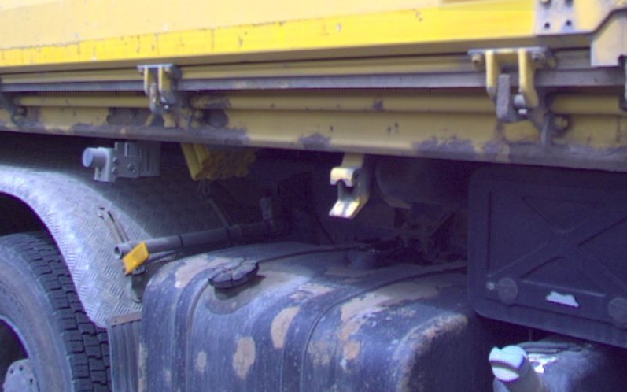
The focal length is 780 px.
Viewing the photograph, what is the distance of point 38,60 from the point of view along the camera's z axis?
7.95 ft

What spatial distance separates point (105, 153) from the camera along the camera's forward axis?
295 cm

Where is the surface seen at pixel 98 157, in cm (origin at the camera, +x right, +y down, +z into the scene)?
(-75, -14, 283)

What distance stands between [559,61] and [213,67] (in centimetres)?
74

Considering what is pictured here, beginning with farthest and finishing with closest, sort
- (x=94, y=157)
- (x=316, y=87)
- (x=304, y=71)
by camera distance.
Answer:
(x=94, y=157) → (x=316, y=87) → (x=304, y=71)

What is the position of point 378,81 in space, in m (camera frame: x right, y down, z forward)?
(0.12, -0.20, 1.42)

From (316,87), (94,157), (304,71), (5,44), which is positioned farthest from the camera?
(94,157)

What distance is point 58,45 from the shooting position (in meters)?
2.06

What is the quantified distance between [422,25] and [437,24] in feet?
0.13

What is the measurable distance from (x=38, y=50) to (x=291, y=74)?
0.97 meters

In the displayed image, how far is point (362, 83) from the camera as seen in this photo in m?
1.46

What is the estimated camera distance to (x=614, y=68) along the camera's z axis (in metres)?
1.06

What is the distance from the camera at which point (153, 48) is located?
2058mm

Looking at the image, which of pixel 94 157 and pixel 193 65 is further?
pixel 94 157

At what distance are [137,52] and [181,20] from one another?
0.13m

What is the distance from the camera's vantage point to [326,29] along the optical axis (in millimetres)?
1778

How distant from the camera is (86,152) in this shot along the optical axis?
2998mm

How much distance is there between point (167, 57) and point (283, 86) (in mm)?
524

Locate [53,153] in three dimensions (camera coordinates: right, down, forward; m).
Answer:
(-0.98, -0.17, 3.07)

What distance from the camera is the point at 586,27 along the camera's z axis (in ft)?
3.48

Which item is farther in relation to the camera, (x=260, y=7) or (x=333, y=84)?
(x=260, y=7)

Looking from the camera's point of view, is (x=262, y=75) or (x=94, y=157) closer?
(x=262, y=75)

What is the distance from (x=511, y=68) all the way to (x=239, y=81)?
1.77ft
